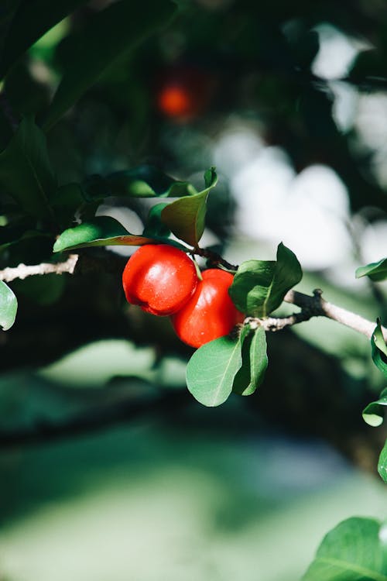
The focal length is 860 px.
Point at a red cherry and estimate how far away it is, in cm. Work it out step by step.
Position in the image: (207, 311)
Edges: (188, 344), (229, 273)
Apparent size = √((229 − 188)² + (344 − 273)²) = 82 px
Physical size ≈ 2.3 cm
Distance from the camera = focal length × physical size ÷ apparent size = 860 × 2.3 ÷ 82 = 24.1 cm
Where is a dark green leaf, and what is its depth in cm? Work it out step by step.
Position in the image: (97, 235)
Edges: (56, 239), (151, 238)
Apparent size = √((151 − 56)² + (239 − 238)²) = 95 px
Physical size ≈ 2.5 cm
Distance from the camera = focal length × physical size ÷ apparent size = 860 × 2.5 ÷ 95 = 22.6 cm
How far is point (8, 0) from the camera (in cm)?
27.1
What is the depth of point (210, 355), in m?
0.224
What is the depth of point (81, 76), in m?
0.259
